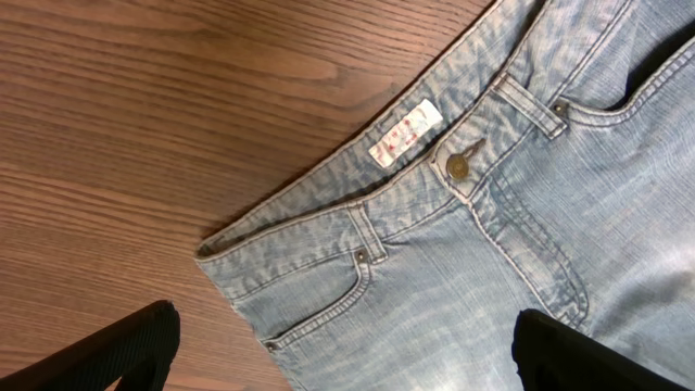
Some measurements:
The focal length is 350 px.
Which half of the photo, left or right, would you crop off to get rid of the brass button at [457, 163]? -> right
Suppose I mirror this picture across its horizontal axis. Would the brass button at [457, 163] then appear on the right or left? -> right
